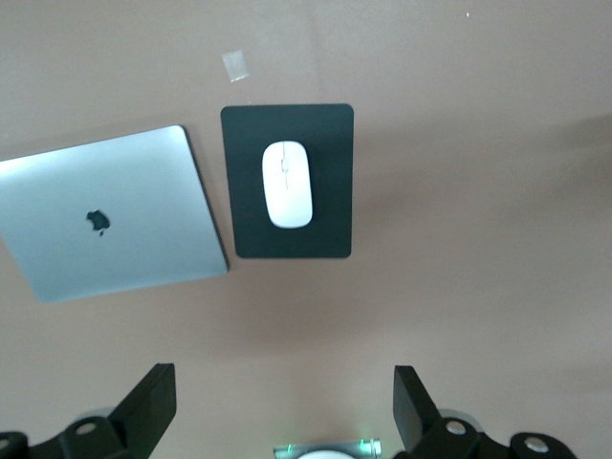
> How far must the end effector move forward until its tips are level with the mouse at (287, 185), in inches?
12.4 inches.
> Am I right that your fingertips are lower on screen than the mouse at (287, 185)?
Yes.
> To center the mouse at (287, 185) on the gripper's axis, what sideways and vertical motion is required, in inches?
Left by 0.7 inches; up by 3.8 inches.
